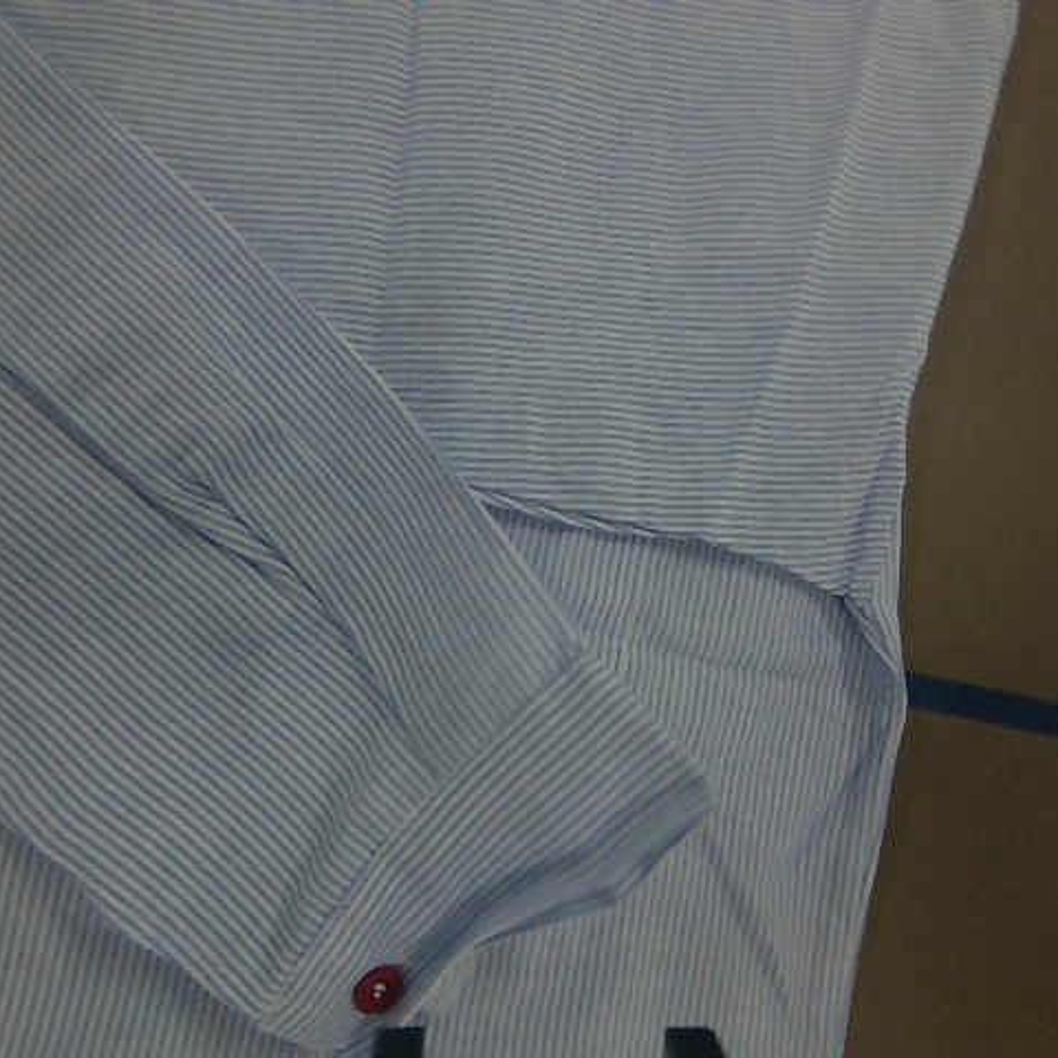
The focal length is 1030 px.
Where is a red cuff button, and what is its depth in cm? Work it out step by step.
Location: (378, 990)
Edge pixels: (359, 1009), (399, 968)
Apparent size = sqrt((399 - 359)**2 + (1009 - 968)**2) = 57 px
True size ~ 1.3 cm
Distance = focal length * true size / apparent size = 1030 * 1.3 / 57 = 23.5 cm
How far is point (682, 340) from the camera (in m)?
0.30
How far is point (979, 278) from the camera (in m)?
0.32
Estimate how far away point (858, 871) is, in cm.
29.1
